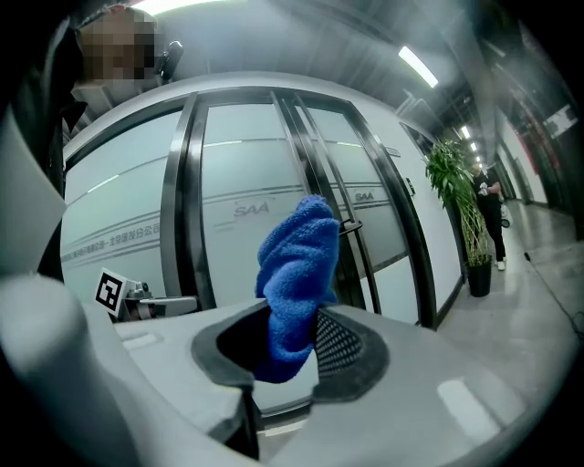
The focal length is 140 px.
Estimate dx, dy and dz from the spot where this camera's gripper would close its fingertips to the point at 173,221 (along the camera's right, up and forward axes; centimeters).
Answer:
(-55.2, 10.9, 41.7)

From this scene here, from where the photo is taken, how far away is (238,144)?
817 millimetres

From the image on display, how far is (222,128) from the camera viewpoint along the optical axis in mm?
824

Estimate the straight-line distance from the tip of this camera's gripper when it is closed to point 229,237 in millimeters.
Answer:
642

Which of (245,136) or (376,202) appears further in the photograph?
(376,202)

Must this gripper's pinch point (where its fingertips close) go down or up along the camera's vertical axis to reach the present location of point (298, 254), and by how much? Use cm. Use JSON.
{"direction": "up", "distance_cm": 3.8}

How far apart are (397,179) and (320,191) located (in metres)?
0.797

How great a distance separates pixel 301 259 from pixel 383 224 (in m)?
1.094

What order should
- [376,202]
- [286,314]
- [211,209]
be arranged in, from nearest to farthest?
[286,314] → [211,209] → [376,202]

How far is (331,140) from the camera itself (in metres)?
1.043

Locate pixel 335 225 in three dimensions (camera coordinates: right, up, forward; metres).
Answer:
(0.031, 0.005, 0.098)

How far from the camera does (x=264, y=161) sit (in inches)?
32.49

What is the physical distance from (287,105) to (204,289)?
5.313 ft

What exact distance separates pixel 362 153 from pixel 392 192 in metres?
0.458

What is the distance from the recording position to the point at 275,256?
0.323 feet

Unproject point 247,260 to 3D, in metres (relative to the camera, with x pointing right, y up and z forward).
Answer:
(-0.228, -0.136, 0.659)

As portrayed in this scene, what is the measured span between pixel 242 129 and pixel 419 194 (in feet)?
5.727

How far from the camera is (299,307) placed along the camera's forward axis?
0.089m

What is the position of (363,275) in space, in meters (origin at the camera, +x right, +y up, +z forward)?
(0.439, -0.268, 0.788)

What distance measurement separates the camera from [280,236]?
10.0 cm

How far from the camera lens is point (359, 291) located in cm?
74.8

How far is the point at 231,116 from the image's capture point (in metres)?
0.876

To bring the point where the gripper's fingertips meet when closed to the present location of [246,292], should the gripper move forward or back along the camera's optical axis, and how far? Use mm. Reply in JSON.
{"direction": "forward", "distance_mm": 513}

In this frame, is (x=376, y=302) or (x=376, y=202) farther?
(x=376, y=202)

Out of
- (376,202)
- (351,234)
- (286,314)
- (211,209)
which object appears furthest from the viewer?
(376,202)

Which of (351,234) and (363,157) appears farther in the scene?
(363,157)

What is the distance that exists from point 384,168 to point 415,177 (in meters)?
0.511
